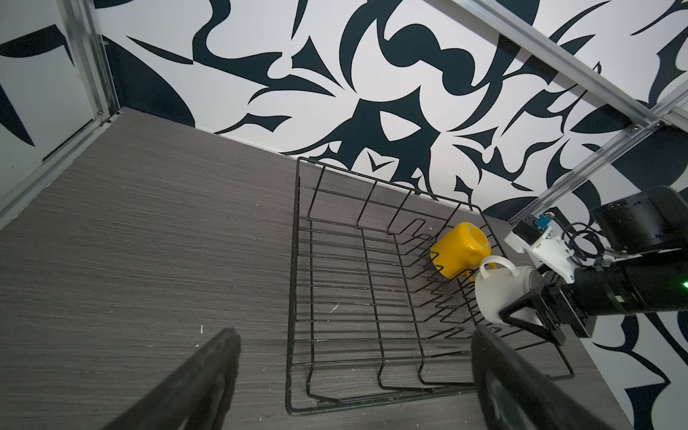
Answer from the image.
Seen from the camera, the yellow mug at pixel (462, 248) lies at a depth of 472 mm.
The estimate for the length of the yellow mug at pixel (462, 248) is 114 mm.
